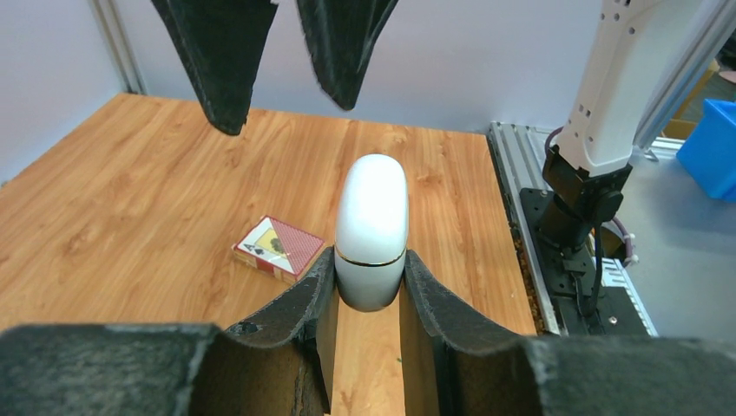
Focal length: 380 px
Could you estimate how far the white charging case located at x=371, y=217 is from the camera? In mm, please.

107 millimetres.

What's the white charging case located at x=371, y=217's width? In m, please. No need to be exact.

0.02 metres.

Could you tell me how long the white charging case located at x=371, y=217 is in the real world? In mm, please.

50 millimetres.

